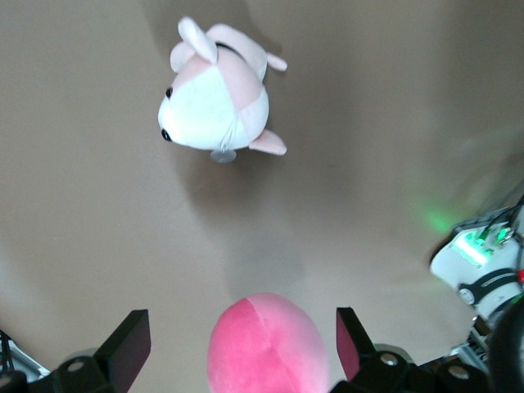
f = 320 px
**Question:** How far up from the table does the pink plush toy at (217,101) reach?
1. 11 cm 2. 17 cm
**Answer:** 2

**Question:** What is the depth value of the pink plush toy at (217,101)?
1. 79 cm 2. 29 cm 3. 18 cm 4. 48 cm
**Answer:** 2

